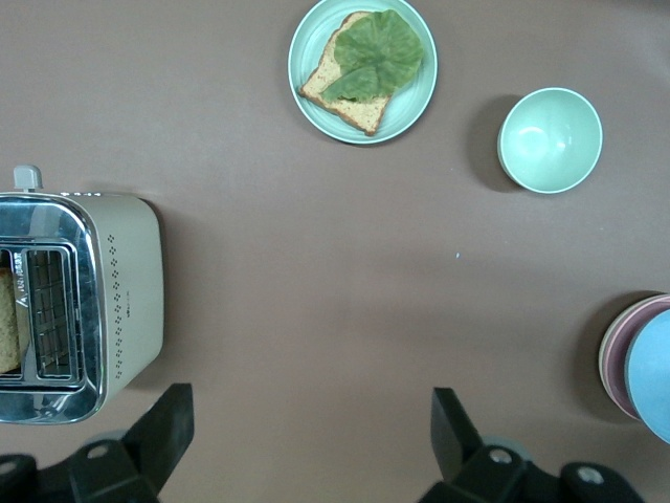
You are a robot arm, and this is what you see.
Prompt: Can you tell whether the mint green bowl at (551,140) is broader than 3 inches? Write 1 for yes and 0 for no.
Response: 1

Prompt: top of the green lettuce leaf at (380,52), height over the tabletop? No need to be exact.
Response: 1 inch

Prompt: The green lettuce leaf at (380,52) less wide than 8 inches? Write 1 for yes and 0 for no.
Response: 1

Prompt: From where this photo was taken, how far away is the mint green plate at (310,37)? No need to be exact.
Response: 22 inches

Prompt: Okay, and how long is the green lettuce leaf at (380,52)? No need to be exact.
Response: 6 inches

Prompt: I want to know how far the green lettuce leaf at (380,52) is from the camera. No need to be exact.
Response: 21 inches

